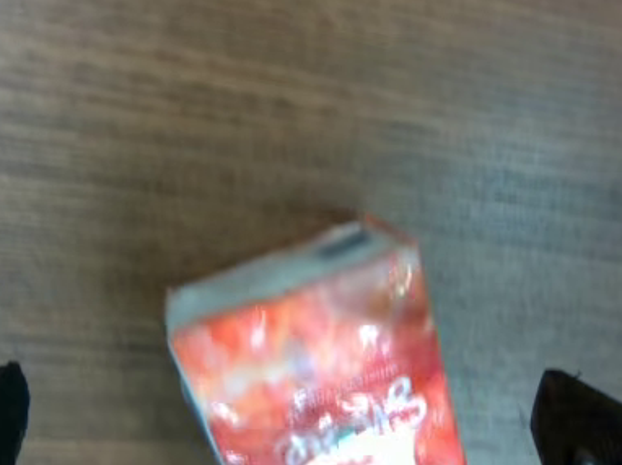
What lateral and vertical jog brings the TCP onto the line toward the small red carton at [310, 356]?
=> 0.6cm to the right, then 0.4cm up
